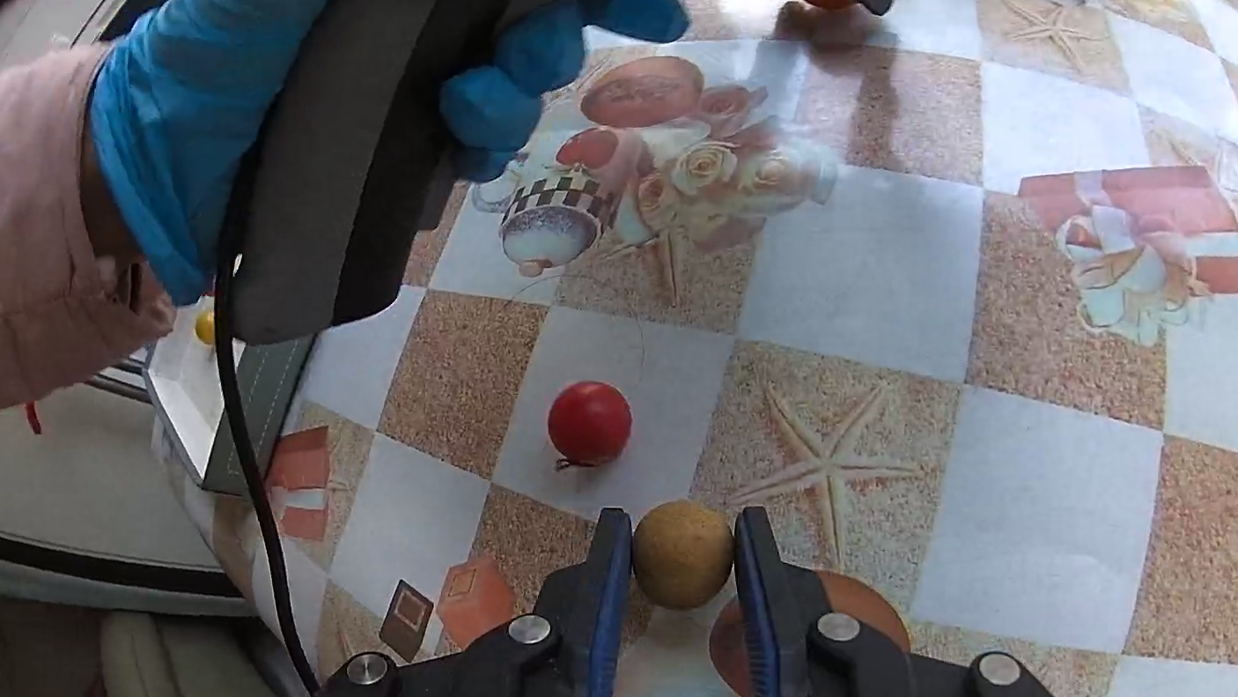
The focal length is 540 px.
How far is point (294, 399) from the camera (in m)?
0.218
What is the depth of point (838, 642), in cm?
7.2
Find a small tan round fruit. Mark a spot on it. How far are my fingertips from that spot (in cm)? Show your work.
Where the fingertips would meet: at (684, 540), depth: about 12.9 cm
Small tan round fruit: at (681, 537), depth: about 11.4 cm
Ahead = object depth - fingertip depth = 11.4 - 12.9 = -1.5 cm
Right of the fingertips: about -0.1 cm
Down from the fingertips: about -0.5 cm
Distance = sqrt(ahead^2 + right^2 + down^2) = sqrt((-1.5)^2 + (-0.1)^2 + (-0.5)^2) = 1.6 cm
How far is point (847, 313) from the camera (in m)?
0.146
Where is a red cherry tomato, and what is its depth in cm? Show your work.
Pixel: (587, 422)
Edge pixels: (589, 381), (589, 465)
Span in the image = 465 - 381 = 84 px
Physical span: about 2.4 cm
Distance = focal length * physical span / span in the image = 540 * 2.4 / 84 = 15.4 cm
